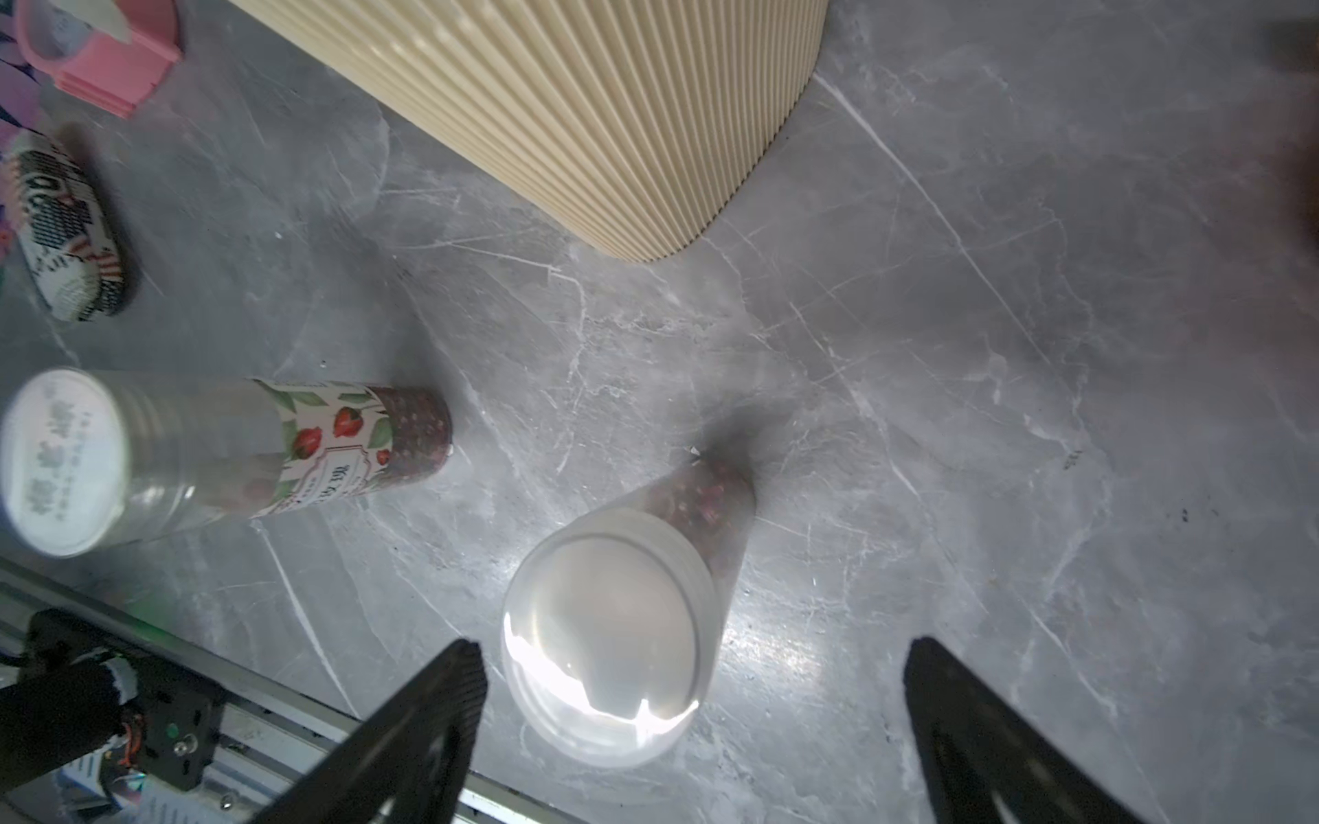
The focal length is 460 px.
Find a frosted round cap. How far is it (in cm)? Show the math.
Pixel: (611, 605)
Edges: (503, 615), (714, 659)
Size in pixels = √((714 - 503)² + (659 - 615)²) = 216 px
True size ≈ 5.7 cm
Depth = focal length × true size / size in pixels = 460 × 5.7 / 216 = 12.1 cm
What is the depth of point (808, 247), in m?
0.280
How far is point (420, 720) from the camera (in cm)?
7.5
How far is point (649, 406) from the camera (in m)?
0.297
